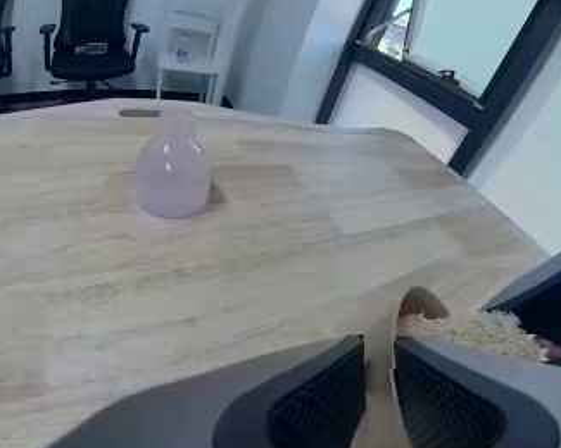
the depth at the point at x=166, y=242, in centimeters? 25.3 centimeters
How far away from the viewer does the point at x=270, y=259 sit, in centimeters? 26.2 centimeters
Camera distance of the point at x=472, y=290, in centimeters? 27.4 centimeters
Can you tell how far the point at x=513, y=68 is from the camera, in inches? 21.2 inches
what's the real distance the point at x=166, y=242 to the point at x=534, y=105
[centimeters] 109.5 centimeters
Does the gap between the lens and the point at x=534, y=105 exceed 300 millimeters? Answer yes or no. yes
